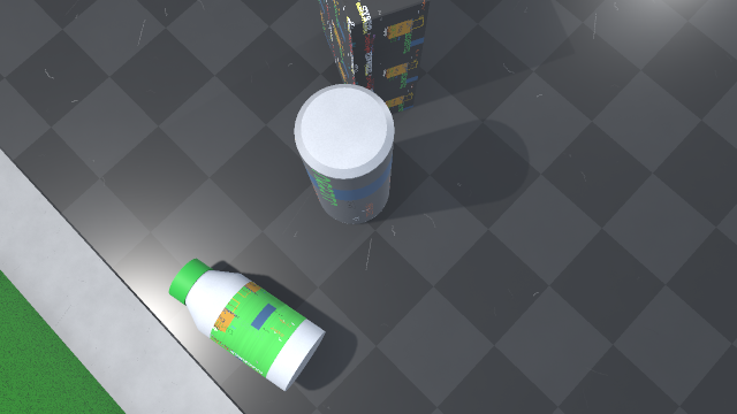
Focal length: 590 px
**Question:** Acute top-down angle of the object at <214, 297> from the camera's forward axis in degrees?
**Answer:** 53

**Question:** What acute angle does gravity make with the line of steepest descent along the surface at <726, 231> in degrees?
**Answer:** 90

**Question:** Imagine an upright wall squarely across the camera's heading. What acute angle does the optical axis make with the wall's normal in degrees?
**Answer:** 78

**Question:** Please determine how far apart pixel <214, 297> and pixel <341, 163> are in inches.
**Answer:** 5

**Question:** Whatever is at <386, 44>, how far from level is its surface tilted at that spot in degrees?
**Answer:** 90

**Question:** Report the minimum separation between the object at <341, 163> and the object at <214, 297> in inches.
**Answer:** 3

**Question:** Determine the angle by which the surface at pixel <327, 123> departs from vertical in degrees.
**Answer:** 90

